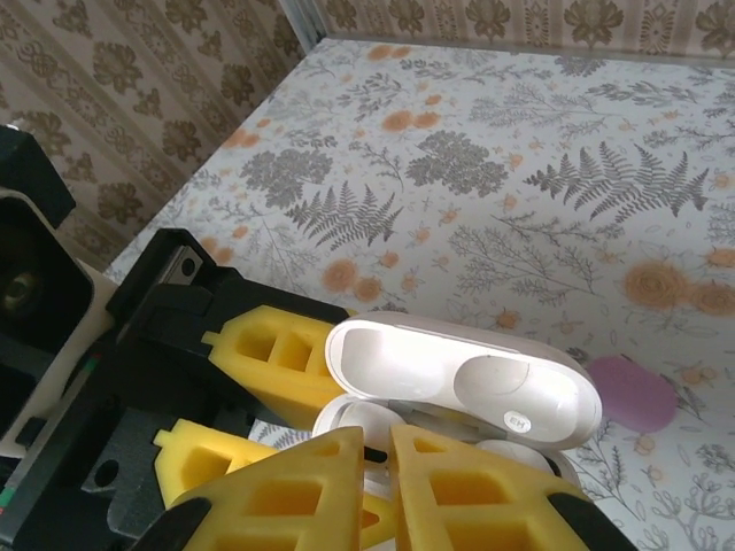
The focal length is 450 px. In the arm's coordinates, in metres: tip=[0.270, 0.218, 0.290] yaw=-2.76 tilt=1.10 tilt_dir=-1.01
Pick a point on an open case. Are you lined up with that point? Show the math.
Open case: at (459, 383)
Where the gripper would land, going straight down: (389, 456)
Offset right in the picture ≈ 0.019 m
Offset up in the picture ≈ 0.012 m
Picture right, in the arm's axes = (cos(yaw), sin(yaw)) = (cos(-2.76), sin(-2.76)) = (-0.928, -0.372)
Picture up, in the arm's axes = (-sin(yaw), cos(yaw)) = (0.372, -0.928)
Move = offset right × picture right + offset up × picture up = 0.019 × (-0.928, -0.372) + 0.012 × (0.372, -0.928) = (-0.013, -0.018) m
Target = tip + move = (0.270, 0.218) + (-0.013, -0.018) = (0.257, 0.200) m
Length of the move = √((-0.013)² + (-0.018)²) = 0.022 m
Lined up (within 0.02 m)? 0.022 ≥ 0.02, so no
